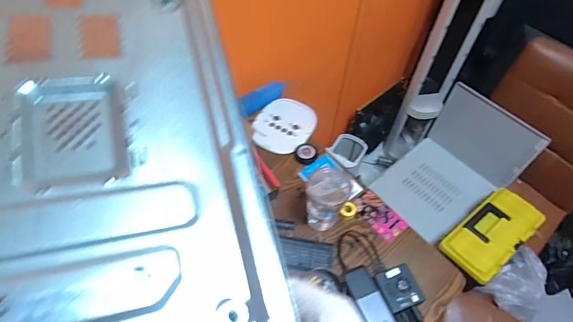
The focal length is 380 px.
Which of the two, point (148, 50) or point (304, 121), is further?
point (304, 121)

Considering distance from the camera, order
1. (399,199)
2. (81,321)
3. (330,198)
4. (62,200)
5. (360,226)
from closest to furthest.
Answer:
(81,321) < (62,200) < (330,198) < (360,226) < (399,199)

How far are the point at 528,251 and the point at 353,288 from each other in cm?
64.1

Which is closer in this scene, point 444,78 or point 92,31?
point 92,31

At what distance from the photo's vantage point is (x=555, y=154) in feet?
3.793

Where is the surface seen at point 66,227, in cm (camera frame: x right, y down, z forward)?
(-16.9, 5.1, 29.6)

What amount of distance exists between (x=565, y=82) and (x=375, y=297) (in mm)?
862

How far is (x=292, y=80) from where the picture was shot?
1.299 meters

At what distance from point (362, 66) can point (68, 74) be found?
3.811 feet

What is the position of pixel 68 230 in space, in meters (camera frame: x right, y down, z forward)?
(-0.168, 0.053, 0.296)

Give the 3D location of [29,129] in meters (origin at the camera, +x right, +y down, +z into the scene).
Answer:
(-0.220, -0.027, 0.329)

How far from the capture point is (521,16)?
4.898ft

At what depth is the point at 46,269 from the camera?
275 mm

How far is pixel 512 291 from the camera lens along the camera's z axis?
39.89 inches

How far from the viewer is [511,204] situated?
1075mm

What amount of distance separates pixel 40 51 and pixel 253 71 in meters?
0.880

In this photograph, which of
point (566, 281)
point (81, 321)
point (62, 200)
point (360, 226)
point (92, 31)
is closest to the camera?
point (81, 321)

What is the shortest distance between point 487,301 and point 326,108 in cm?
81.1

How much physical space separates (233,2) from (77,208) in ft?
2.956

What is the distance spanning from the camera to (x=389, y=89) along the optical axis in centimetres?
164.8

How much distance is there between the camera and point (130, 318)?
282 mm

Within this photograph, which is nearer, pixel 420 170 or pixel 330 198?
pixel 330 198

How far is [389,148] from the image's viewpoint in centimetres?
180.3
